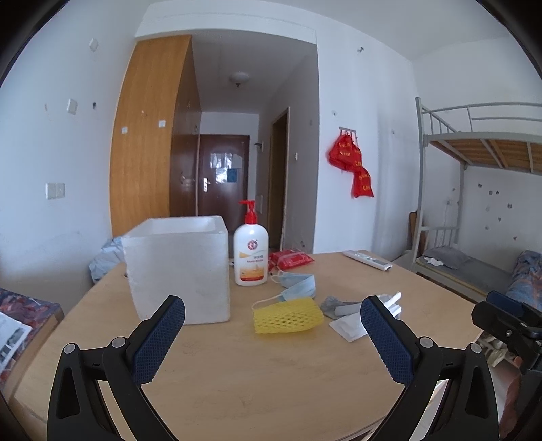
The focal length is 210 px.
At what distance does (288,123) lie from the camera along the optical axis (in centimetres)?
236.8

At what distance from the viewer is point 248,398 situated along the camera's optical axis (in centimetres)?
19.0

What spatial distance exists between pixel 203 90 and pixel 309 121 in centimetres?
201.1

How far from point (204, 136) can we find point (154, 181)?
2738mm

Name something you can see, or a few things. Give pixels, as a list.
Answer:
- yellow foam net (287, 315)

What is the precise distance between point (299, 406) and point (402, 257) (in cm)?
236.1

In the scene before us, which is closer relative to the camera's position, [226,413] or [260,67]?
[226,413]

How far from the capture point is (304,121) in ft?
6.387

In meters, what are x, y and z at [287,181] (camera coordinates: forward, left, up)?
(2.505, -0.183, 0.665)

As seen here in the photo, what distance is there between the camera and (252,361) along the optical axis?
10.02 inches

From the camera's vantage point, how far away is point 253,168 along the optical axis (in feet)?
13.625

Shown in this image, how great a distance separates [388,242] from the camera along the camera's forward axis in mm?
2175

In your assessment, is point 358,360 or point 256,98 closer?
point 358,360

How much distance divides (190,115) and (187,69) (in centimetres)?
75.9

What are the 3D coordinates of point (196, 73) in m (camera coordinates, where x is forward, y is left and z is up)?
(2.044, 1.014, 2.186)

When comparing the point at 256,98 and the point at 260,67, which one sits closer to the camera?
the point at 260,67

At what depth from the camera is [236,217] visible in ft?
14.076

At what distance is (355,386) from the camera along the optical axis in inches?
7.93
